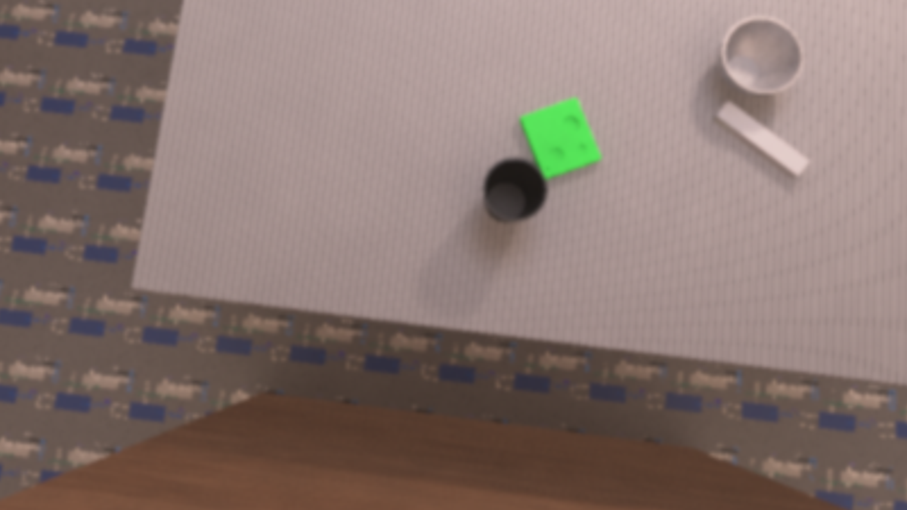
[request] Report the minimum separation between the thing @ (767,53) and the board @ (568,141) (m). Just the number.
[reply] 0.19
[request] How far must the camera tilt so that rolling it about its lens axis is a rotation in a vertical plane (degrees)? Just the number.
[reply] 81
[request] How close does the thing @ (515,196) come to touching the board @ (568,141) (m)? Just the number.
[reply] 0.03
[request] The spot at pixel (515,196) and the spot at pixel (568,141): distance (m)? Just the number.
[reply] 0.10
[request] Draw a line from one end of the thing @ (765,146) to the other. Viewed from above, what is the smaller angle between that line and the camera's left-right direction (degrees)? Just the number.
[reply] 39
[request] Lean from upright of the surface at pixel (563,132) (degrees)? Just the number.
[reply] 83
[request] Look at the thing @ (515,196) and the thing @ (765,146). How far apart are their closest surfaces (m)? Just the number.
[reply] 0.28
